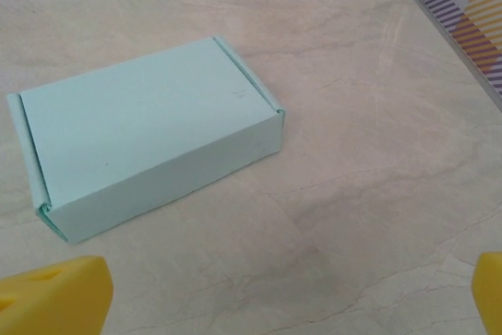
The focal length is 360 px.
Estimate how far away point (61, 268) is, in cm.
8.3
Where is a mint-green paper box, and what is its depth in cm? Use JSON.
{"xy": [120, 139], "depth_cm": 21.9}
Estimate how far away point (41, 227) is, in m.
0.223
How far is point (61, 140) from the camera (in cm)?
21.5
